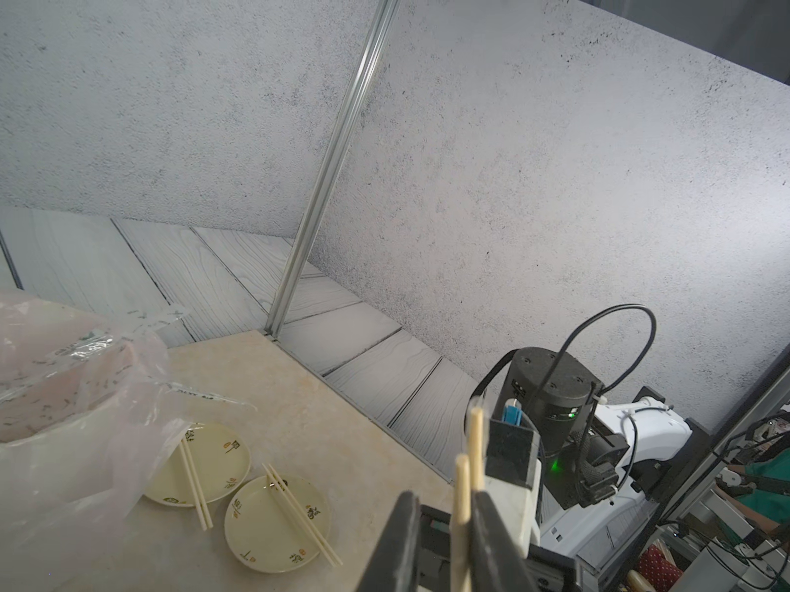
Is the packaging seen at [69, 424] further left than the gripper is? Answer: yes
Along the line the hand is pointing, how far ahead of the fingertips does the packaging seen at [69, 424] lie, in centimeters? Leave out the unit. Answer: 12.2
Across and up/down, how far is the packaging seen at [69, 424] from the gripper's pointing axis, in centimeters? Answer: 27.1 left, 9.0 down
